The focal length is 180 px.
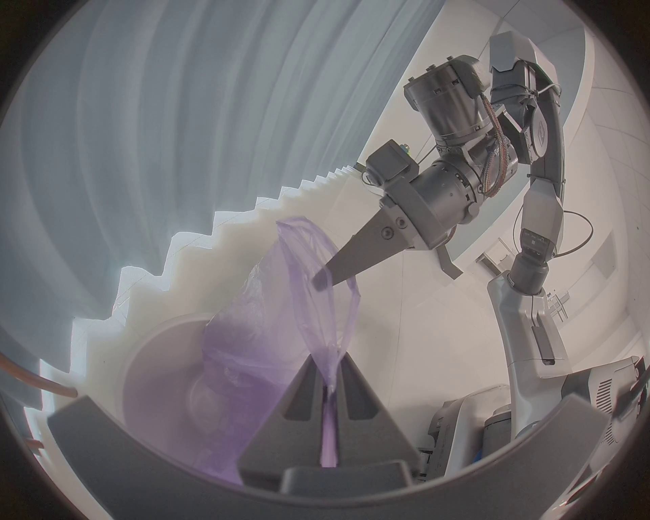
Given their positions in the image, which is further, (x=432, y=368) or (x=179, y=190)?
(x=432, y=368)

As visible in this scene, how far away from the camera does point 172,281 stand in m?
0.44

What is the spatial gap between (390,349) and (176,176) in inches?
32.87

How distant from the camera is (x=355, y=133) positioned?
1.20 metres

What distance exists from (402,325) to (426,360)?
0.563ft

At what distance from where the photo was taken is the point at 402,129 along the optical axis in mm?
1459

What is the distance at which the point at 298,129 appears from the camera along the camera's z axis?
596mm

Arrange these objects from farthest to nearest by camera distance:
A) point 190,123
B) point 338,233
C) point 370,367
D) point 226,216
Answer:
point 338,233 → point 226,216 → point 370,367 → point 190,123

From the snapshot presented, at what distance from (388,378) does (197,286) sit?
660 millimetres

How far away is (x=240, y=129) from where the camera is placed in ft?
1.32

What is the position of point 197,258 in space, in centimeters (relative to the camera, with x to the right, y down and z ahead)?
(-43.5, -0.7, 51.9)

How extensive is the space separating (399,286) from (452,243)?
0.71m

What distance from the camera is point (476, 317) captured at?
0.88 meters

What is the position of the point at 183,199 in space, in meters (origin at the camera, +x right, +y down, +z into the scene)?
(-0.409, -0.178, 0.410)

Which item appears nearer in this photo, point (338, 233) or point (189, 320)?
point (189, 320)

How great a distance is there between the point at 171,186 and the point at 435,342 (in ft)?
3.51

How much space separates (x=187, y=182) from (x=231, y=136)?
0.18 metres

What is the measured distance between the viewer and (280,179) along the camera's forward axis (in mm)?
745

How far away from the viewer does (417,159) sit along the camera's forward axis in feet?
5.24

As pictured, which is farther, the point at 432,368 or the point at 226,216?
the point at 226,216

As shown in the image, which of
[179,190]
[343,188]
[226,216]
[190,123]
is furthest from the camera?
[343,188]

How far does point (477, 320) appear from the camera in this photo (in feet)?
2.82

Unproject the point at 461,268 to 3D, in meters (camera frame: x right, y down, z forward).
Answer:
(0.942, 0.060, 1.026)
